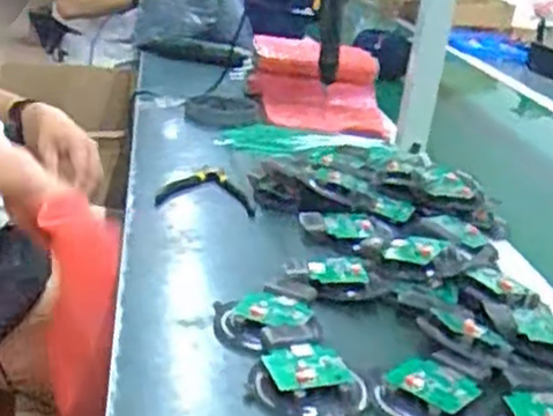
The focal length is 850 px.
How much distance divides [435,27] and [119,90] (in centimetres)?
87.3

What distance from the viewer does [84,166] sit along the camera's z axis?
1210 millimetres

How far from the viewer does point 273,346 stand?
0.68 meters

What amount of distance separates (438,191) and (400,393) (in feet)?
1.31

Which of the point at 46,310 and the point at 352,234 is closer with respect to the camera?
the point at 352,234

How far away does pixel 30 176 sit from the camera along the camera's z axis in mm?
845

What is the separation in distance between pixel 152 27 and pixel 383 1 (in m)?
1.11

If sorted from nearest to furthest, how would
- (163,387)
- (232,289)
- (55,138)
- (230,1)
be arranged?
(163,387) → (232,289) → (55,138) → (230,1)

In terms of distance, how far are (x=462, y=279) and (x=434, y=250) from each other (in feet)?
0.12

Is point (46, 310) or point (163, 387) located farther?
point (46, 310)

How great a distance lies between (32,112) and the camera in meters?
1.25

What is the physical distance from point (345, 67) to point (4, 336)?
0.73 metres

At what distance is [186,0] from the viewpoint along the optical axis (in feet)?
5.74

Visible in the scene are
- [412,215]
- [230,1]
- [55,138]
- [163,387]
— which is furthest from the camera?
[230,1]

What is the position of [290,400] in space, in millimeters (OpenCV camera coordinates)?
(10, 142, 632)

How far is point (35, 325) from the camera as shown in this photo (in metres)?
1.05

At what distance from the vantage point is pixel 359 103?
1.47 m

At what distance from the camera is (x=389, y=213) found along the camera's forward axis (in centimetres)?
100.7

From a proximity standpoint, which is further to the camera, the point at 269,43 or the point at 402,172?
the point at 269,43

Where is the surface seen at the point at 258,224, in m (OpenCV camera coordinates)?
(-0.021, 0.019, 0.954)

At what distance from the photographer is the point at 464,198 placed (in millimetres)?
997

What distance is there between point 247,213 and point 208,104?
440mm

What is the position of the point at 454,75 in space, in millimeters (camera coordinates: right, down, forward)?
(459, -343, 2213)
